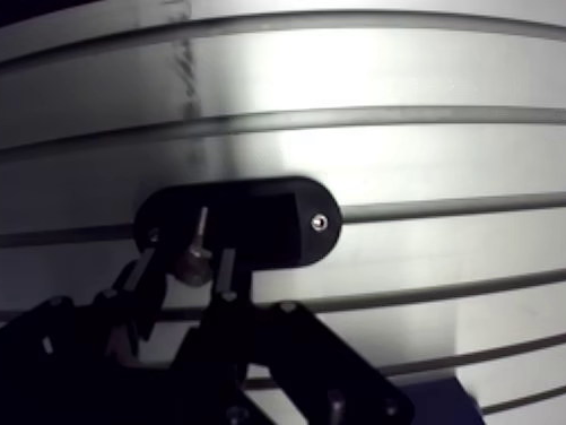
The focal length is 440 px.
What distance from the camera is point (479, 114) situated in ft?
0.704

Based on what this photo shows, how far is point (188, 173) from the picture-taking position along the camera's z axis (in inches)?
8.39

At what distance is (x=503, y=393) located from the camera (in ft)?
0.837

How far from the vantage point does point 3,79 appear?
0.195 metres

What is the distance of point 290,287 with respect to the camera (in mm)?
229

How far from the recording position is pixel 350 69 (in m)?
0.203

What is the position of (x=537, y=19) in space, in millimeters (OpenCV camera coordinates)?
(144, -110, 197)

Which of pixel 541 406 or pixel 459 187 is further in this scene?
pixel 541 406

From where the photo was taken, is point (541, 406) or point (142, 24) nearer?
point (142, 24)

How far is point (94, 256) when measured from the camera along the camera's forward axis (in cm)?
22.3

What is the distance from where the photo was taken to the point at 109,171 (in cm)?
21.1

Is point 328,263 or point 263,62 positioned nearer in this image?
point 263,62

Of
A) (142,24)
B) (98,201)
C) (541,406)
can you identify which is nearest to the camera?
(142,24)

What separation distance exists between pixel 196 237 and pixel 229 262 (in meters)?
0.032

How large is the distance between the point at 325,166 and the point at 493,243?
0.108 metres

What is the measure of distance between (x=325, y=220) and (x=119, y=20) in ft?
0.477

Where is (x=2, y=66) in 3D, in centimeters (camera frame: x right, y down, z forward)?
(-15.8, -8.5, 19.8)

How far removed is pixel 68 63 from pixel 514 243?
26.7cm

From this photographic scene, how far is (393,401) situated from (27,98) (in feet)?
0.731

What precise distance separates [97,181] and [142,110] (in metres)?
0.045

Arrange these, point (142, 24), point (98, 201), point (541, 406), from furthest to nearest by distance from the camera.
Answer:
point (541, 406) → point (98, 201) → point (142, 24)

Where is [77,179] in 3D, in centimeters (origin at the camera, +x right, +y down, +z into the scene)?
(-10.9, -1.8, 21.1)

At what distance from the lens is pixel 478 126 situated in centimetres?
21.1
